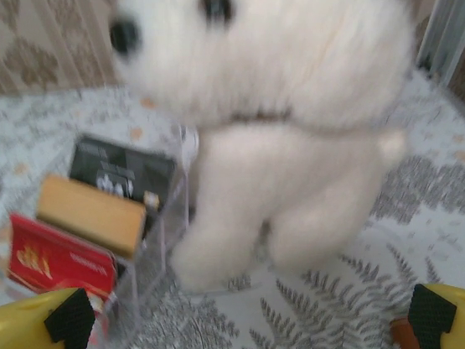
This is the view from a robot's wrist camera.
Prompt: Suppose the white plush toy was accidentally set down in the black card at (121, 173)'s spot. To return it, should it go left or right in this view?
A) right
B) left
Response: A

Prompt: On a slide of this picture viewed from its printed side, which way from the black card at (121, 173) is the white plush toy, left or right?
A) left
B) right
Response: B

Prompt: Once the photo is flipped left to right, which side of the frame holds the red card at (59, 257), left or right?
A) right
B) left
Response: A

